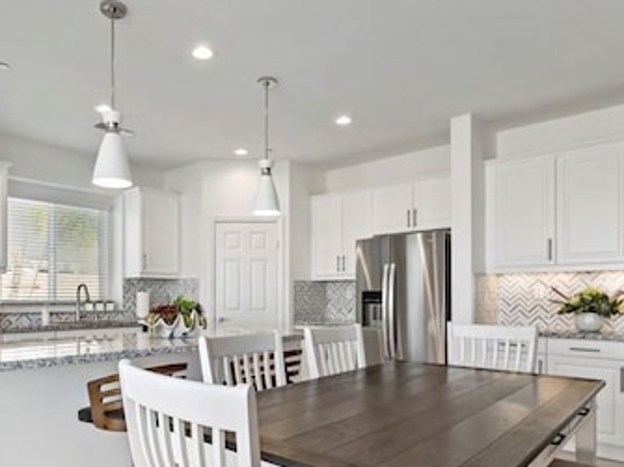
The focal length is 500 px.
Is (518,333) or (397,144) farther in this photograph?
(397,144)

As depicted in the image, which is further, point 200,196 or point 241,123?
point 200,196

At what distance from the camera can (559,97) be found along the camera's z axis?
13.2 feet

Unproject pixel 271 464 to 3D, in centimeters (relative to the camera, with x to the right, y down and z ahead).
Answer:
(-10, 56, 115)

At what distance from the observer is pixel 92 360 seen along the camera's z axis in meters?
2.13

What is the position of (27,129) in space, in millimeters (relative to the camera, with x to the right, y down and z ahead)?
(-2547, -923, 4242)

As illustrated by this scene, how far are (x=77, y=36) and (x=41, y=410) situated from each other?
2.04 meters

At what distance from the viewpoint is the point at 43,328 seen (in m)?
3.90

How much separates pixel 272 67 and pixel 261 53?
0.21 meters

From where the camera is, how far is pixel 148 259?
5047 mm

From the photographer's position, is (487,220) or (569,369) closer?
(569,369)

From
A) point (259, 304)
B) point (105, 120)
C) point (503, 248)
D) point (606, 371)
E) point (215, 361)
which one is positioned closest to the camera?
point (215, 361)

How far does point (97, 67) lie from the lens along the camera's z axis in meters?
3.16

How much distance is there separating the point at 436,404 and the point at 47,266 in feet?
14.4

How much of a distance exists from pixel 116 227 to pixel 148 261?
2.05 ft

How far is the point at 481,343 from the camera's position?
2843 mm

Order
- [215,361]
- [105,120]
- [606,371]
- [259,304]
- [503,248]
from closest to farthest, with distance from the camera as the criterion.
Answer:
[215,361], [105,120], [606,371], [503,248], [259,304]

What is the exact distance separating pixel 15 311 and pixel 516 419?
4.42 metres

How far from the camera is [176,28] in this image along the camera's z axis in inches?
109

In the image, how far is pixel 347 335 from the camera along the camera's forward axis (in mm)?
2610

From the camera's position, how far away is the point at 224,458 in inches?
34.7

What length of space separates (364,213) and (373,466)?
4171mm

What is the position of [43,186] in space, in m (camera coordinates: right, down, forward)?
(-2.69, -0.46, 4.72)
